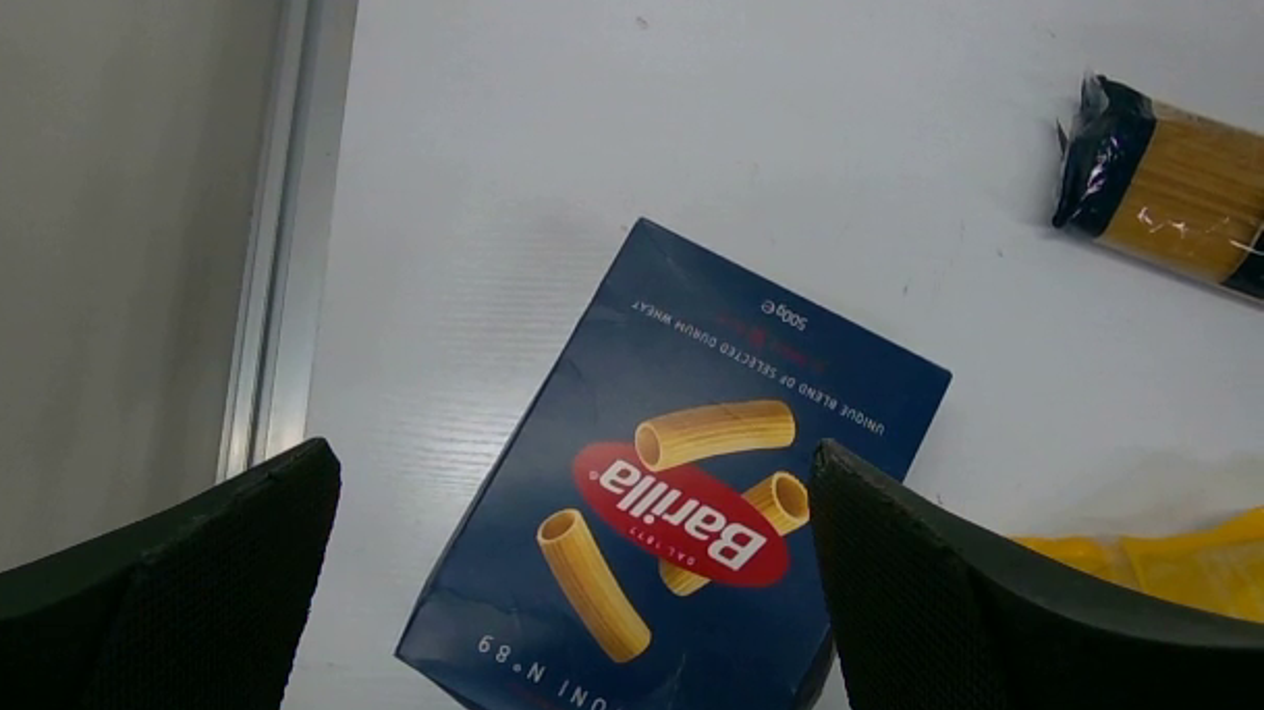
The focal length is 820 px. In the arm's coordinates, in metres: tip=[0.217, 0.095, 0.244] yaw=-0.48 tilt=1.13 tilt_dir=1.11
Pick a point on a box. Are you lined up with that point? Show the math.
Box: at (679, 532)
Where the gripper would land if lowered vertically: (605, 510)
Gap right in the image ≈ 0.028 m
Gap up in the image ≈ -0.008 m
Image right, in the arm's axes = (cos(yaw), sin(yaw)) = (cos(-0.48), sin(-0.48)) = (0.887, -0.462)
Image up, in the arm's axes = (-sin(yaw), cos(yaw)) = (0.462, 0.887)
Move = gap right × image right + gap up × image up = 0.028 × (0.887, -0.462) + (-0.008) × (0.462, 0.887) = (0.021, -0.020) m
Goal = tip + move = (0.217, 0.095) + (0.021, -0.020) = (0.238, 0.075) m
Length of the move = √(0.021² + (-0.020)²) = 0.029 m
Lined up (within 0.02 m)? 0.029 ≥ 0.02, so no
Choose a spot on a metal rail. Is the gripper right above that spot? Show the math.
Metal rail: at (289, 169)
Where the gripper would land if lowered vertically: (605, 510)
Gap right in the image ≈ -0.169 m
Gap up in the image ≈ 0.179 m
Image right, in the arm's axes = (cos(yaw), sin(yaw)) = (cos(-0.48), sin(-0.48)) = (0.887, -0.462)
Image up, in the arm's axes = (-sin(yaw), cos(yaw)) = (0.462, 0.887)
Move = gap right × image right + gap up × image up = -0.169 × (0.887, -0.462) + 0.179 × (0.462, 0.887) = (-0.067, 0.237) m
Goal = tip + move = (0.217, 0.095) + (-0.067, 0.237) = (0.150, 0.332) m
Length of the move = √((-0.067)² + 0.237²) = 0.246 m
Lined up (within 0.02 m)? 0.246 ≥ 0.02, so no
